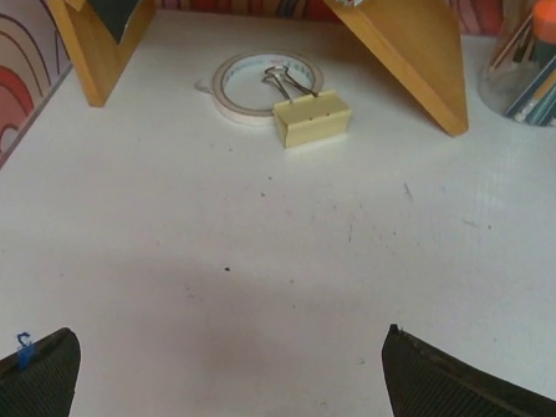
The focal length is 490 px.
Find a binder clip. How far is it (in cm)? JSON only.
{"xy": [314, 116], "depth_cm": 35.8}
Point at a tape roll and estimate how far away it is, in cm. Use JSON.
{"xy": [248, 66], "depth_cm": 42.9}
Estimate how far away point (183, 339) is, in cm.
28.7
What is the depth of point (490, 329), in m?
0.279
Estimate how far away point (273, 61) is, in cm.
42.8
